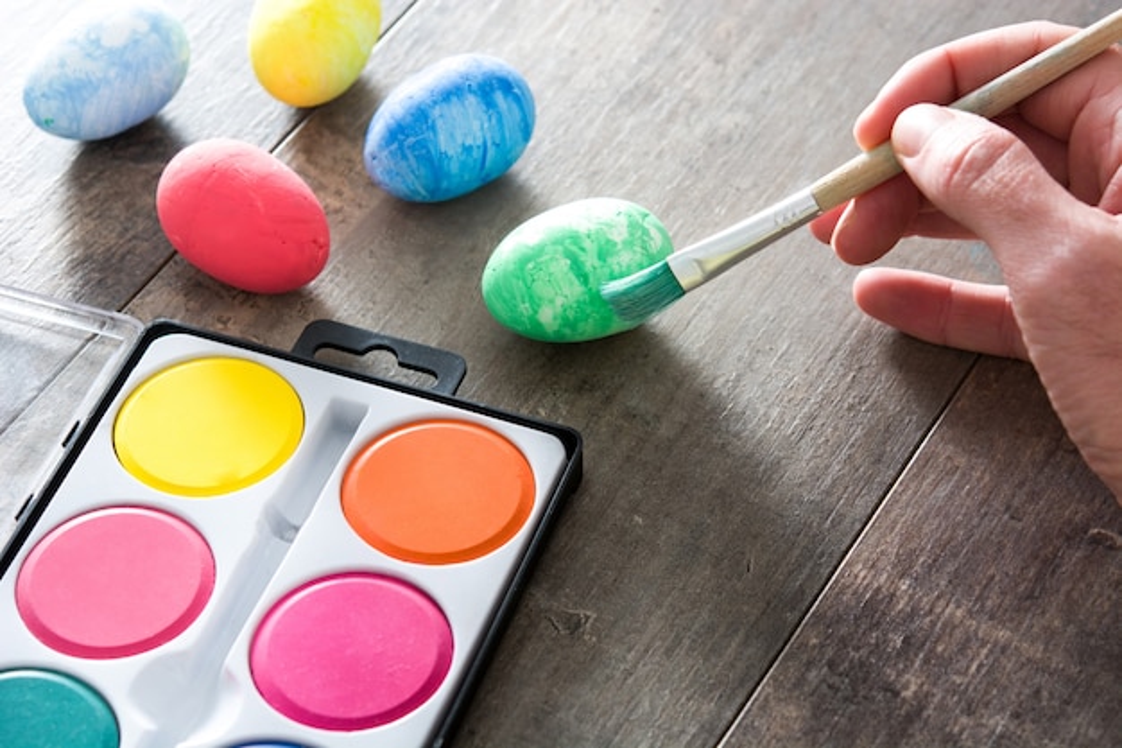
1. How far is the green painted egg located at (570, 268) from where the picture was taken?
Approximately 0.582 m.
2. Not the pixel distance, the real one: how far is the blue speckled egg located at (450, 130) from the metal ferrule of brush located at (741, 239)?
approx 0.096 m
3. From the camera, how far is pixel (1026, 418)?
I'd say 0.587 m.
